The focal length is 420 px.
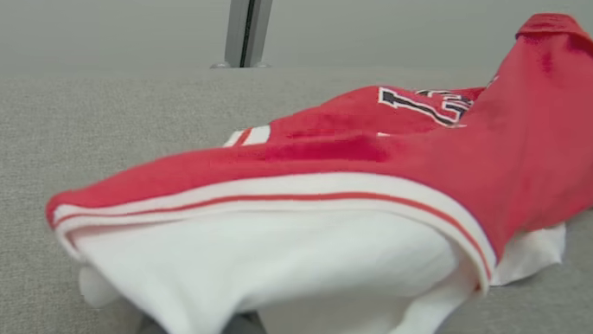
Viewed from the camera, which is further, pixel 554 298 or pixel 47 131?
pixel 47 131

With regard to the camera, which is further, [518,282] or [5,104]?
[5,104]

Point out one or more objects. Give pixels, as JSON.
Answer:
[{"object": "garment", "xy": [331, 257]}]

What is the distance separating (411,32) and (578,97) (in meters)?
0.591

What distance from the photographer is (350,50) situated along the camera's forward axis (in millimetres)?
809

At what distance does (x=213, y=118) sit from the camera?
30.0 centimetres

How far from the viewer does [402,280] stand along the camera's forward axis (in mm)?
124

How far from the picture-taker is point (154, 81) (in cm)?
35.5

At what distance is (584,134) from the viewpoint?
0.251m

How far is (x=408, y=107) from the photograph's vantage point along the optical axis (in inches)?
10.08

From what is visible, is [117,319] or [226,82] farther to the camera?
[226,82]

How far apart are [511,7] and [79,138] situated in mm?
845

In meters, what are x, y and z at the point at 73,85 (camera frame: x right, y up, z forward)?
(-0.176, 0.067, 0.324)

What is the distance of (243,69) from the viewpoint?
40.6 cm

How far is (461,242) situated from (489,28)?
85.3 centimetres

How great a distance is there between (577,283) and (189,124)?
234 millimetres

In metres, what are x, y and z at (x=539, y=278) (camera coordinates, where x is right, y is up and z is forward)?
(0.119, -0.056, 0.227)

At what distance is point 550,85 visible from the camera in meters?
0.277
